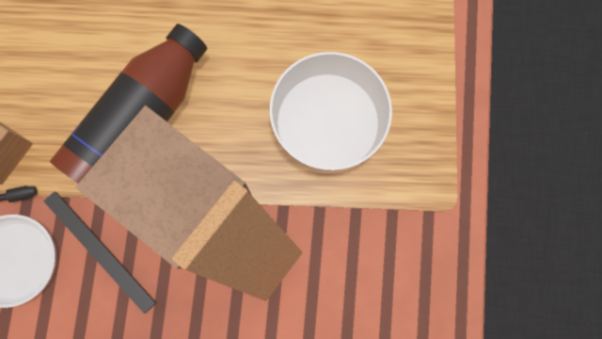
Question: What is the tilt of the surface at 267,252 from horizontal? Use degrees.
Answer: 78

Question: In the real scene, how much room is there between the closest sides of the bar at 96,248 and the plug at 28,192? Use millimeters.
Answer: 8

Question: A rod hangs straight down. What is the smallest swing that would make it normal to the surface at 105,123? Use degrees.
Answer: 0

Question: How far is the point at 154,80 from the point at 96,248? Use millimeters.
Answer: 134

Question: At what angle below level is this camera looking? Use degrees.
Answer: 79

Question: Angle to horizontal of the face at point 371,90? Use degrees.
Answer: 81

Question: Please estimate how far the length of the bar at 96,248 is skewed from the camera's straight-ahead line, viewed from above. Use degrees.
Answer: 49

